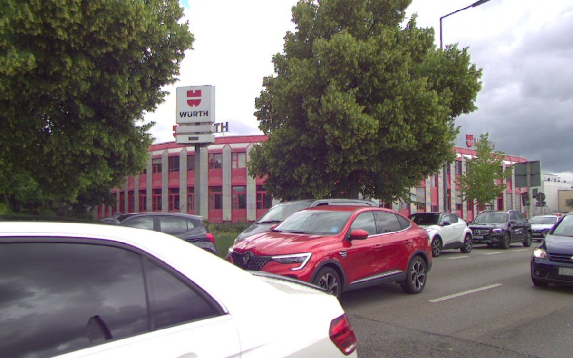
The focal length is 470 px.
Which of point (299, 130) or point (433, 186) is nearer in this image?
point (299, 130)

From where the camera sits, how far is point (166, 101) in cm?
1207

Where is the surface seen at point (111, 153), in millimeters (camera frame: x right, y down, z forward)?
(-4652, -667, 12091)

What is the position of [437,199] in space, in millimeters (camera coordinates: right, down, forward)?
(13654, 1922, 45997)

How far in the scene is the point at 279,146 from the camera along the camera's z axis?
19260 mm

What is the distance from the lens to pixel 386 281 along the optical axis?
8.15 metres

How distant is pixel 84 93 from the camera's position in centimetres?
1081

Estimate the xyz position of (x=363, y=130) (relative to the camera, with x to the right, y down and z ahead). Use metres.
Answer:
(2.47, -1.53, 16.24)

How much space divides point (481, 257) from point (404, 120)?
519cm

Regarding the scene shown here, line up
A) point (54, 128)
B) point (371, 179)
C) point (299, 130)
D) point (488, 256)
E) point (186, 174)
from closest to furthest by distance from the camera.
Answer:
point (54, 128) → point (488, 256) → point (299, 130) → point (371, 179) → point (186, 174)

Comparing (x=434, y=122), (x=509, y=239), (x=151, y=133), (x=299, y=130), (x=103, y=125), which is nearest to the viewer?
(x=103, y=125)

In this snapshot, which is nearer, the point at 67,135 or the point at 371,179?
the point at 67,135

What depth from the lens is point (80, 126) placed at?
36.5 ft

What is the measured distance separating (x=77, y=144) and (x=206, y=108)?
53.3 feet

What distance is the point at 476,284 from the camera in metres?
9.82

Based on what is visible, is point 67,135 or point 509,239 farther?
point 509,239

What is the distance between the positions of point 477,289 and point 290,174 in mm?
10771

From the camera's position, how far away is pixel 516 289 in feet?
30.9

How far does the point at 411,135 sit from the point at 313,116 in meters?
3.51

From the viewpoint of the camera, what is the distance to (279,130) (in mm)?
19464

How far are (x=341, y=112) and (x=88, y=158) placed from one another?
873cm

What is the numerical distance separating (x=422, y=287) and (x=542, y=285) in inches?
105

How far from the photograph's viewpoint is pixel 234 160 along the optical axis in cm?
4516
